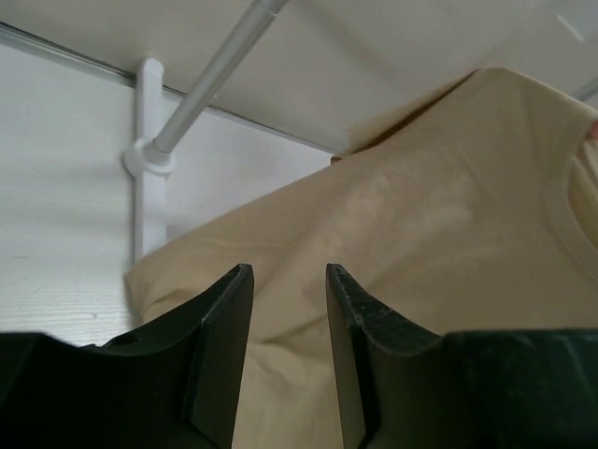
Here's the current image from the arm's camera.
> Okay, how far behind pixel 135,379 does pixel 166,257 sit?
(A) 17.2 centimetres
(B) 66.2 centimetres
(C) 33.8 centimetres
(C)
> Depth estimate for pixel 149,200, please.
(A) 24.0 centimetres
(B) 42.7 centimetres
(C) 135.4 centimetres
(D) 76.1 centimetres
(B)
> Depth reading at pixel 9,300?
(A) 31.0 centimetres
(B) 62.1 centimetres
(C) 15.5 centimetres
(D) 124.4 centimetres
(A)
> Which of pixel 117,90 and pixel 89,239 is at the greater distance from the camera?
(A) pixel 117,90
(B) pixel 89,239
(A)
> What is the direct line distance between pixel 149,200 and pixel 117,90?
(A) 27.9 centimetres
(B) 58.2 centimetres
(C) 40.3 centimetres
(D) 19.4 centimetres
(D)
